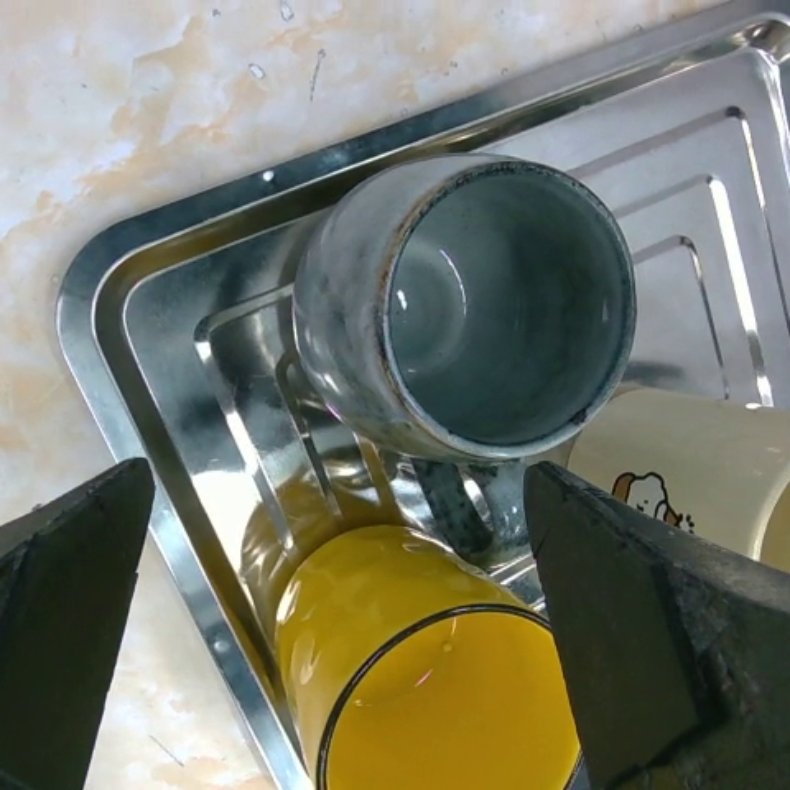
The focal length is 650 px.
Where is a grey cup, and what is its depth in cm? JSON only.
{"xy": [466, 303], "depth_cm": 24.6}
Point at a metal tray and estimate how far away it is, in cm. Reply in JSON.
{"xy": [700, 124], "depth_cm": 28.0}
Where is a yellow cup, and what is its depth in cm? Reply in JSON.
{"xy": [422, 678], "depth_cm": 26.6}
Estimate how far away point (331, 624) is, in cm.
20.1
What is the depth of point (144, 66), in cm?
21.7
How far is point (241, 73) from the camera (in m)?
0.226
